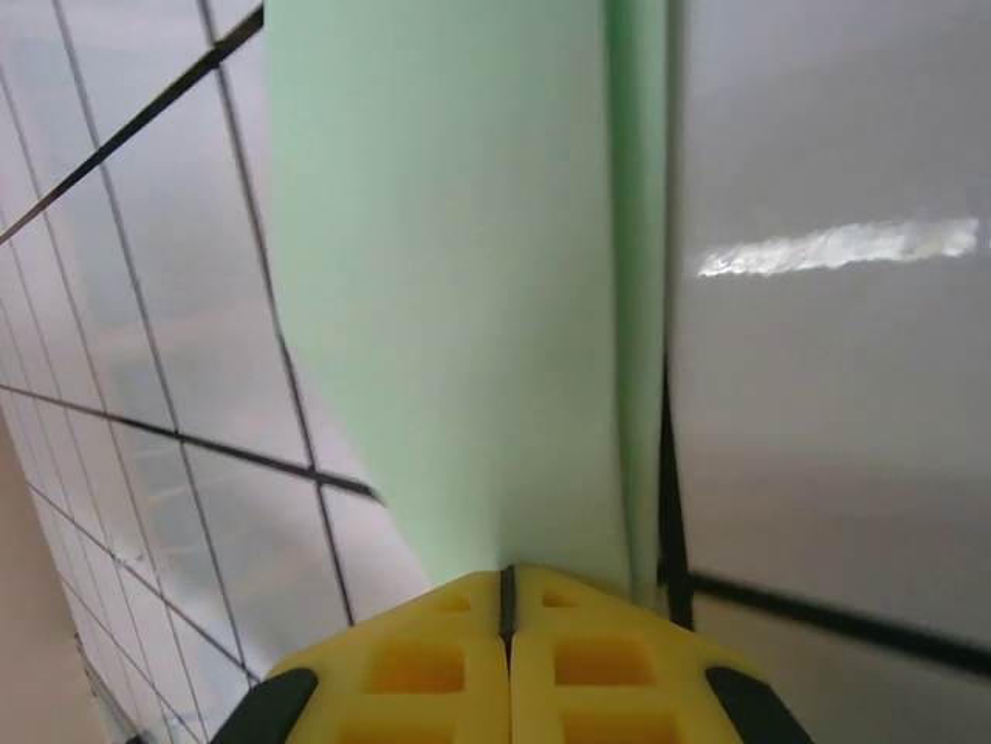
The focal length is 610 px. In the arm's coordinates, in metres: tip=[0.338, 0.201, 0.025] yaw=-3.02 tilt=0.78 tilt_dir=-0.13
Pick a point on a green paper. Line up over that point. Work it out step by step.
Green paper: at (465, 310)
Going straight down, the gripper lands at: (546, 578)
Offset right in the picture ≈ -0.016 m
Offset up in the picture ≈ 0.041 m
Picture right, in the arm's axes = (cos(yaw), sin(yaw)) = (cos(-3.02), sin(-3.02)) = (-0.993, -0.121)
Picture up, in the arm's axes = (-sin(yaw), cos(yaw)) = (0.121, -0.993)
Move = offset right · picture right + offset up · picture up = -0.016 · (-0.993, -0.121) + 0.041 · (0.121, -0.993) = (0.021, -0.039) m
Target = tip + move = (0.338, 0.201) + (0.021, -0.039) = (0.359, 0.162) m
Length of the move = √(0.021² + (-0.039)²) = 0.044 m
Lined up already (within 0.02 m)? 0.044 ≥ 0.02, so no
